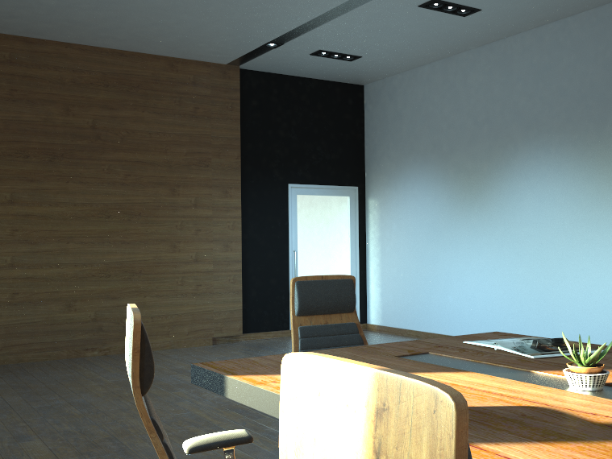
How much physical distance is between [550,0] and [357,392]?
7.08m

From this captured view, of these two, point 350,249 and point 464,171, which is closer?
point 464,171

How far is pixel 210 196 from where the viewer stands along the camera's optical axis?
939cm

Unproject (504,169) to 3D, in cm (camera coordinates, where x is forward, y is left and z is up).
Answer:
(841, -235, 71)

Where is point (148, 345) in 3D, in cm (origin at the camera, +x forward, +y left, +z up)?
(177, 39, -29)

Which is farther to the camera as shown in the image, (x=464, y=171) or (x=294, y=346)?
(x=464, y=171)

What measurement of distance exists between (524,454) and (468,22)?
6.93 metres

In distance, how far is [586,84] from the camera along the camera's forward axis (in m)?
7.43

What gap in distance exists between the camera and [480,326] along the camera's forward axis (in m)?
8.74

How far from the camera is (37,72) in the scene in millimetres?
8317

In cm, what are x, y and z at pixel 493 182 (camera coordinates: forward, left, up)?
(856, -226, 57)

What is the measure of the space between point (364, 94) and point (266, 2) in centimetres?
391

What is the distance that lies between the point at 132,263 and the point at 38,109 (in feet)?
6.91

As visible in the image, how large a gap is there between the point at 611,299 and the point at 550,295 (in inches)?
30.4

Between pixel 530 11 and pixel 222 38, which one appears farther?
pixel 222 38

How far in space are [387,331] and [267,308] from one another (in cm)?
180

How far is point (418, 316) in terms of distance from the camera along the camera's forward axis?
974 centimetres

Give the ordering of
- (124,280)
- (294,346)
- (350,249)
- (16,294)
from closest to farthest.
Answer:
1. (294,346)
2. (16,294)
3. (124,280)
4. (350,249)

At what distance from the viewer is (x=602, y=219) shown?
23.8 feet

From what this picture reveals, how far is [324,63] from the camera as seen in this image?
9.52 meters

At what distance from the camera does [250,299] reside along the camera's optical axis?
9760 mm

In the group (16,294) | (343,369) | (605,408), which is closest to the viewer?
(343,369)

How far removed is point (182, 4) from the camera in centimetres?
719
